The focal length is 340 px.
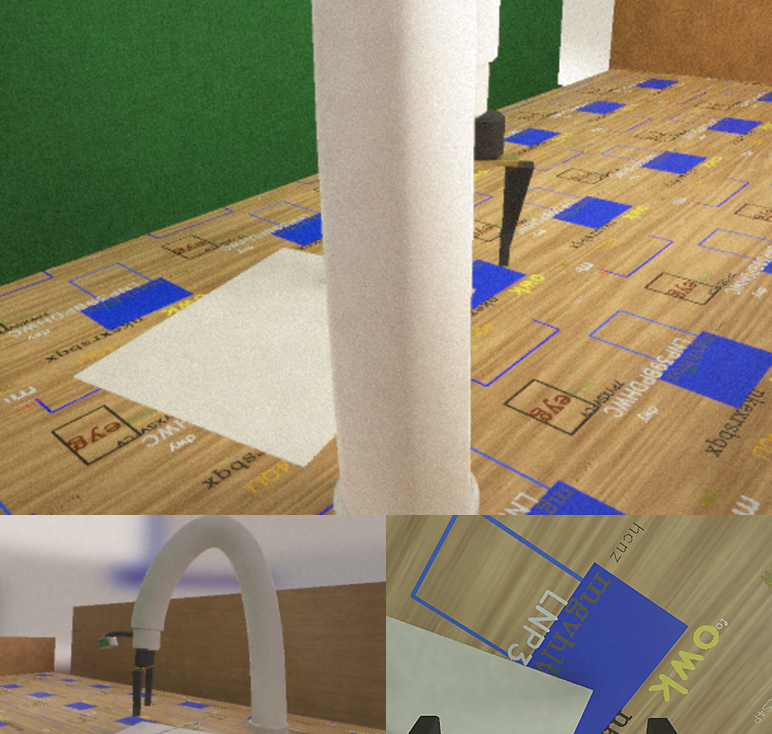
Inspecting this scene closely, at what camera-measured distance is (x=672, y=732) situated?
6.02 inches

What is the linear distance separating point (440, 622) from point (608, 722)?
11.3cm

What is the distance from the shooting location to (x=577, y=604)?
0.184 meters

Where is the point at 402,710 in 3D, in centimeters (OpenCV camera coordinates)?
(-10.6, 5.1, 19.0)

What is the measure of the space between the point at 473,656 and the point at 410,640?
36 mm

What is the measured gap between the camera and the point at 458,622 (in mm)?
181

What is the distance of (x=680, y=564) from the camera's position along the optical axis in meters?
0.183

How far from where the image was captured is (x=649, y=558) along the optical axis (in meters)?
0.181

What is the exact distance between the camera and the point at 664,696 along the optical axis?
200mm

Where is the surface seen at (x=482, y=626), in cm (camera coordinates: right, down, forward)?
(-5.4, 0.1, 18.2)

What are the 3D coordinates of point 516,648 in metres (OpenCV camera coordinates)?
(-0.035, 0.013, 0.187)

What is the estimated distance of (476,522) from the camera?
0.556 feet

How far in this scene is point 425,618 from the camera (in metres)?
0.179

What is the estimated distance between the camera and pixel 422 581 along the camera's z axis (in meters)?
0.174
